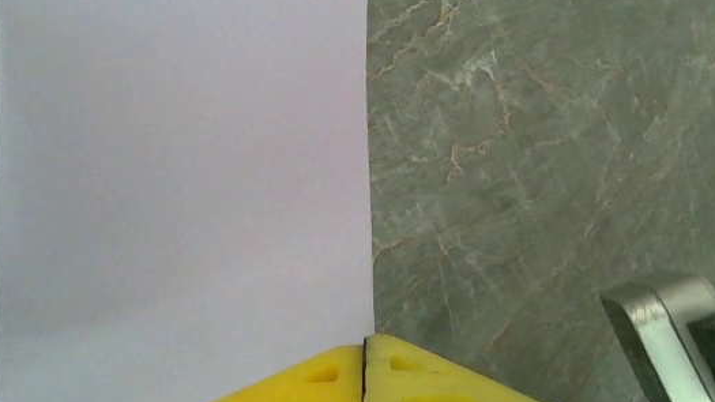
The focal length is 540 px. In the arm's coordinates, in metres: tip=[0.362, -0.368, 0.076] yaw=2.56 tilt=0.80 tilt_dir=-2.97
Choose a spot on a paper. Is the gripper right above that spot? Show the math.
Paper: pixel (184, 187)
Spot straight below the gripper: (238, 312)
Error right in the image: about -0.015 m
Error up in the image: about 0.033 m
Image right, in the arm's axes = (cos(yaw), sin(yaw)) = (cos(2.56), sin(2.56)) = (-0.836, 0.549)
Image up, in the arm's axes = (-sin(yaw), cos(yaw)) = (-0.549, -0.836)
Move = error right * image right + error up * image up = -0.015 * (-0.836, 0.549) + 0.033 * (-0.549, -0.836) = (-0.006, -0.036) m
Goal = tip + move = (0.362, -0.368) + (-0.006, -0.036) = (0.356, -0.404) m
Distance to move = sqrt((-0.006)^2 + (-0.036)^2) = 0.036 m
Lined up (within 0.02 m)? 0.036 >= 0.02, so no
